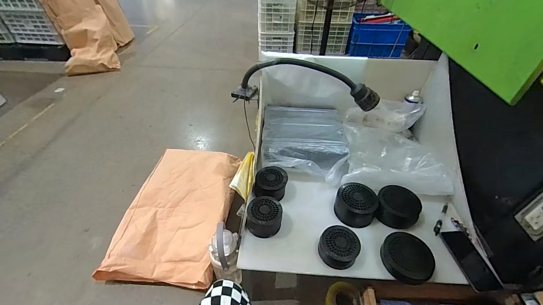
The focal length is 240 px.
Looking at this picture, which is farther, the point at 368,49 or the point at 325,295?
the point at 368,49

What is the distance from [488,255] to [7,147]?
2.36m

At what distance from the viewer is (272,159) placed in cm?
82.7

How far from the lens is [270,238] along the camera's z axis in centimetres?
70.6

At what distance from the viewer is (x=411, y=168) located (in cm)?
85.1

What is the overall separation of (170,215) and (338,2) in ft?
7.07

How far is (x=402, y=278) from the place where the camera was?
0.61m

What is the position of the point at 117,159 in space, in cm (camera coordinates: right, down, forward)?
(-93.9, 4.6, 148.0)

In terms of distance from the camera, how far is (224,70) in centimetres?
257.4

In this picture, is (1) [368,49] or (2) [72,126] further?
(1) [368,49]

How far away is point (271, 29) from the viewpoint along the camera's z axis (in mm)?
2309

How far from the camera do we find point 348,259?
0.62 m

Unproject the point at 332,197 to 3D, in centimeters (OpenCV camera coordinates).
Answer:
(20.0, 14.9, 80.3)

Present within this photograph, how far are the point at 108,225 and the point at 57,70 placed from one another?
1.79 m

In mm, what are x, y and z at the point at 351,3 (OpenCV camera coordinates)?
(694, -1283, 2099)

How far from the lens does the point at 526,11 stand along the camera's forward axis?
0.53 m

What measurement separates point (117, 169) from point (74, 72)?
54.18 inches

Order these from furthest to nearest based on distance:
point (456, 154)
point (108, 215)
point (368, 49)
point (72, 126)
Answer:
point (368, 49) → point (72, 126) → point (108, 215) → point (456, 154)

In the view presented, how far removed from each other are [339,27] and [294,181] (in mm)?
1955

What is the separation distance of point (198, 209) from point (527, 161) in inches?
43.86

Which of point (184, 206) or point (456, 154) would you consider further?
point (184, 206)

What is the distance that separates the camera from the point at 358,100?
881mm

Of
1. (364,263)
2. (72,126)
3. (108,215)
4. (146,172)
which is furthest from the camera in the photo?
(72,126)
